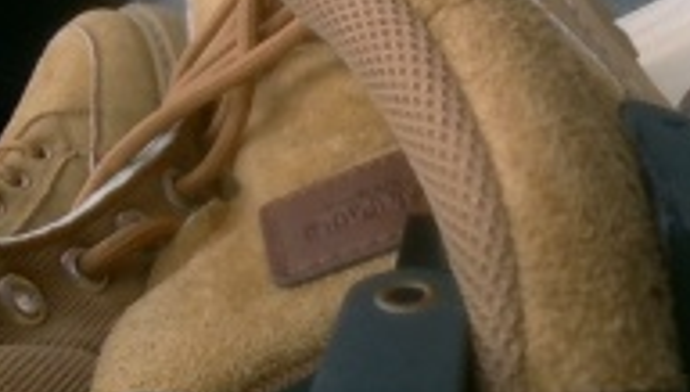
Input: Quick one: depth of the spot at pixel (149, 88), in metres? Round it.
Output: 0.37 m
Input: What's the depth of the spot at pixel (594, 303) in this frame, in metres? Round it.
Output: 0.07 m
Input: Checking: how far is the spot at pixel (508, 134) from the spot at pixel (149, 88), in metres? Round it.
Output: 0.31 m
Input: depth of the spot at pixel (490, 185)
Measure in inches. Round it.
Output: 3 in
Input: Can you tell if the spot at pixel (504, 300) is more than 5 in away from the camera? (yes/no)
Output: no
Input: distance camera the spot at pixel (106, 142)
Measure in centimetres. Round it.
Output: 34 cm
